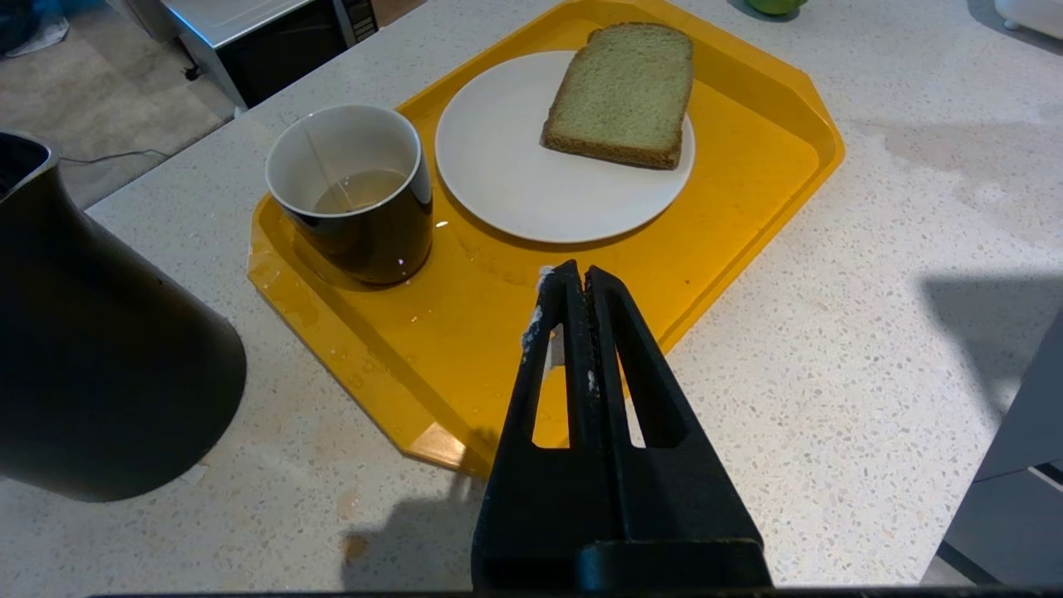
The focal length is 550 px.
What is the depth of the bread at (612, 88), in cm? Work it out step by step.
Actual span ≈ 9.9 cm
Endpoints: (563, 80), (687, 102)
Apparent span = √((687 - 563)² + (102 - 80)²) = 126 px
Distance = focal length · actual span / apparent span = 550 · 9.9 / 126 = 43.2 cm
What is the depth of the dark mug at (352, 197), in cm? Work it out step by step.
Actual span ≈ 11.1 cm
Endpoints: (330, 108), (375, 283)
Apparent span = √((375 - 330)² + (283 - 108)²) = 181 px
Distance = focal length · actual span / apparent span = 550 · 11.1 / 181 = 33.7 cm
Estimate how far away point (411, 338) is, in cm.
36.0
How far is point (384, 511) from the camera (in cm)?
30.8
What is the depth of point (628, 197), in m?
0.405
